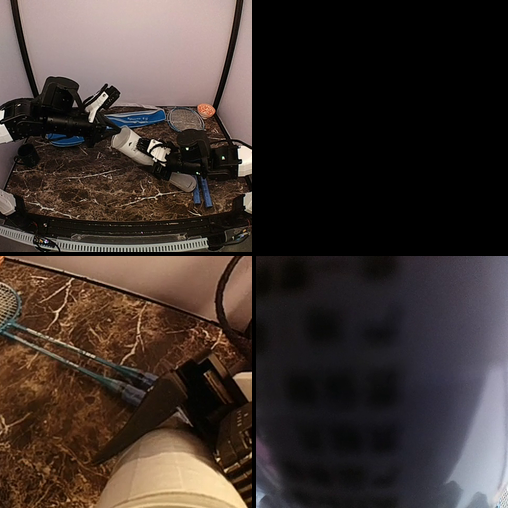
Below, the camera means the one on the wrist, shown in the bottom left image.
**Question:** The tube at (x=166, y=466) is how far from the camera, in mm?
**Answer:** It's roughly 119mm from the lens.

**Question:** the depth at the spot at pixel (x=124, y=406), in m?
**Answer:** Roughly 0.514m.

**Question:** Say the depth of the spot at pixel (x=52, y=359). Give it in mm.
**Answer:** 550mm, roughly.

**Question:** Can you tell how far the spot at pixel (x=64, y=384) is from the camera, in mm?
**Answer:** Looks like 523mm.

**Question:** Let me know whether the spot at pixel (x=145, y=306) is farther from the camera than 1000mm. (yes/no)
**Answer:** No

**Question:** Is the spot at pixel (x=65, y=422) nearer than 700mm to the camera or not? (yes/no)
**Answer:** Yes

